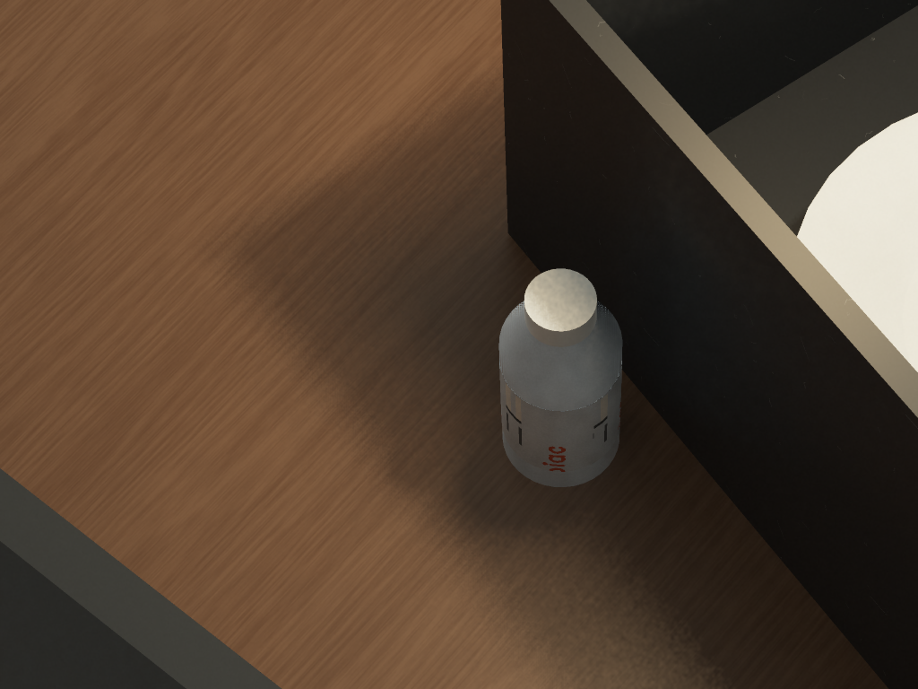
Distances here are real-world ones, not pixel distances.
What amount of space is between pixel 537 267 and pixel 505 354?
4.95 inches

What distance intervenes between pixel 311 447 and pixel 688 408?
0.170 m

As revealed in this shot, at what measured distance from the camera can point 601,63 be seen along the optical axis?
4.059ft

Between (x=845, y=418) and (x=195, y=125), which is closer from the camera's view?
(x=845, y=418)

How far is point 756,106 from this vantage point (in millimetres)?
1482

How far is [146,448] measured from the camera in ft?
4.612

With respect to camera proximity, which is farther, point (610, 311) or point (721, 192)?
point (610, 311)

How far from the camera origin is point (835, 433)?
4.043 feet

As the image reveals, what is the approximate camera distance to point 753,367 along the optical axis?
1.271 metres

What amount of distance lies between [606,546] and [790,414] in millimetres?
143

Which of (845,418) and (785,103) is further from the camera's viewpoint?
(785,103)

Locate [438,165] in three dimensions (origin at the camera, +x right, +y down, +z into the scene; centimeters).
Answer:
(-0.9, -8.4, 147.5)

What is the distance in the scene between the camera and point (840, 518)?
50.31 inches

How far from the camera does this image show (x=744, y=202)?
3.938 feet

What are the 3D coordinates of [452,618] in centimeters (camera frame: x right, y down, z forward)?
(-0.3, 11.8, 136.0)

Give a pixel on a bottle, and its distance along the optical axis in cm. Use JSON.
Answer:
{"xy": [560, 381], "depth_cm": 131.5}

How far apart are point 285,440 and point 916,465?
0.337 m

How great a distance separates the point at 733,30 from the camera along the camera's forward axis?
4.639 feet
